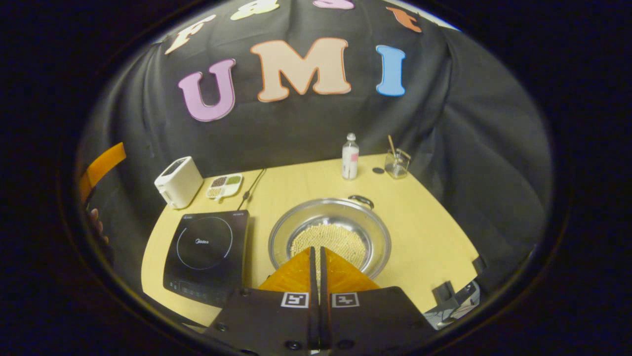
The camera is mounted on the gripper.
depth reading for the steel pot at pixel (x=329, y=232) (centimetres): 41.7
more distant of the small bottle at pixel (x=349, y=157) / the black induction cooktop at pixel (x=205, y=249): small bottle
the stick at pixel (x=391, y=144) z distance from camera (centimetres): 60.8
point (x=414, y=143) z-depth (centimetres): 75.8
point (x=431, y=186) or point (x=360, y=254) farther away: point (x=431, y=186)
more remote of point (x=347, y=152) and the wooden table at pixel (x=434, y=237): point (x=347, y=152)
